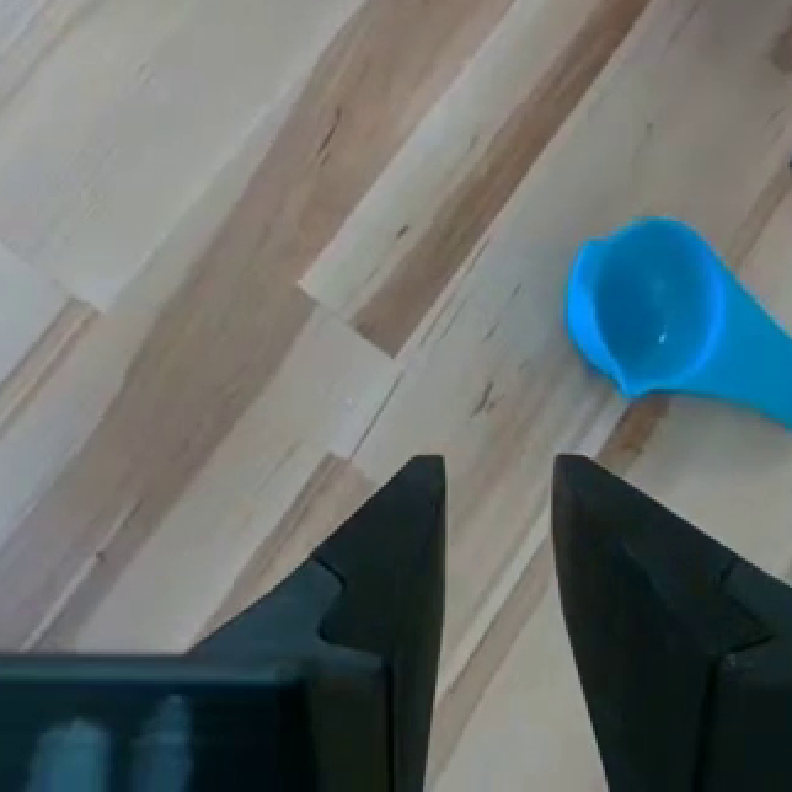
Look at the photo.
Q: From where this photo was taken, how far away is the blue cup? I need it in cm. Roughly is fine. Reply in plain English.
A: The blue cup lies at roughly 31 centimetres from the camera.
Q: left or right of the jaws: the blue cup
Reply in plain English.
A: The blue cup is positioned to the gripper's right.
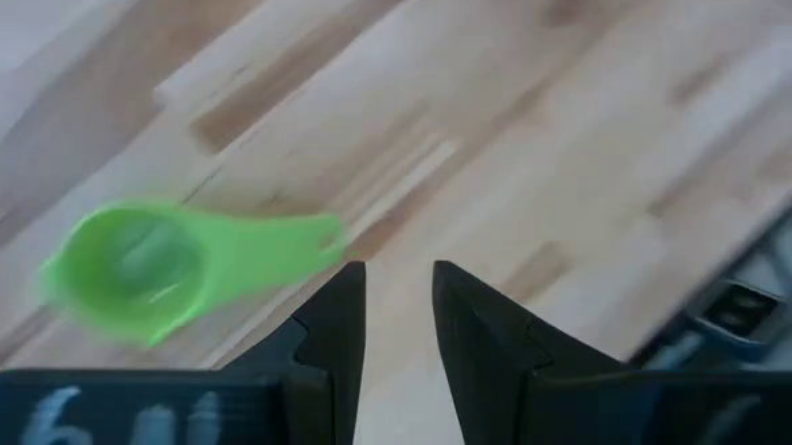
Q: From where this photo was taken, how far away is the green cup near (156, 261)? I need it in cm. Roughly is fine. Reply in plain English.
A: The green cup lies at roughly 23 centimetres from the camera.
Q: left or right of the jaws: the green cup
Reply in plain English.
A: The green cup is positioned to the gripper's left.
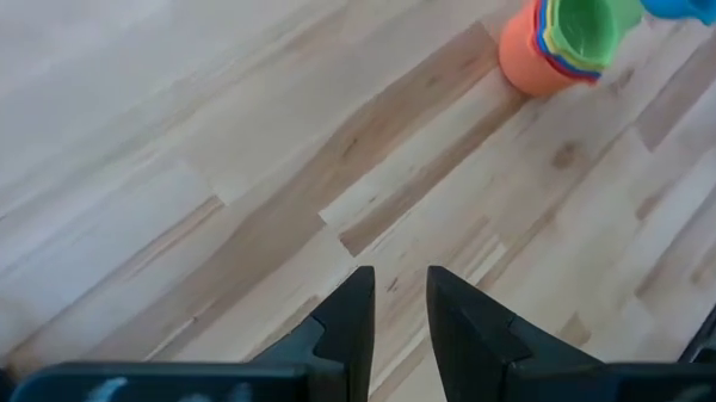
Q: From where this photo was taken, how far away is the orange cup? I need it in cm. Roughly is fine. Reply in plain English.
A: The orange cup lies at roughly 32 centimetres from the camera.
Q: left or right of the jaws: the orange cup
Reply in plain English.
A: The orange cup is positioned to the gripper's right.
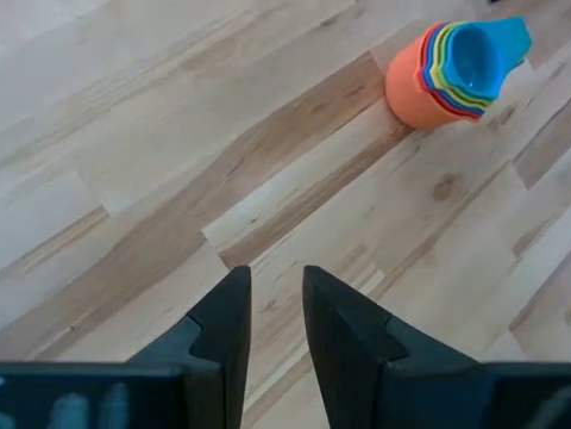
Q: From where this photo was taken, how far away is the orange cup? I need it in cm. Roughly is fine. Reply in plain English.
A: The orange cup lies at roughly 33 centimetres from the camera.
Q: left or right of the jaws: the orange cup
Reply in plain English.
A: The orange cup is positioned to the gripper's right.
